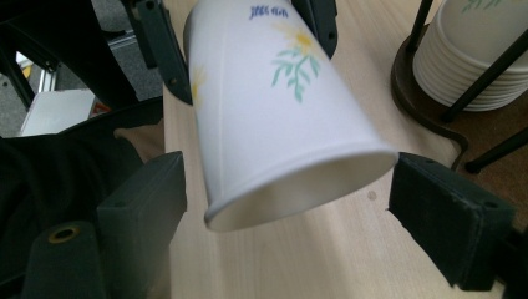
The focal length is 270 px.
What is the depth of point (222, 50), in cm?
8.9
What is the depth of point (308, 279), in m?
0.174
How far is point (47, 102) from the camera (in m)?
0.964
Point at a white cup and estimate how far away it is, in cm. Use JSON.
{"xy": [295, 151], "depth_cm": 6.6}
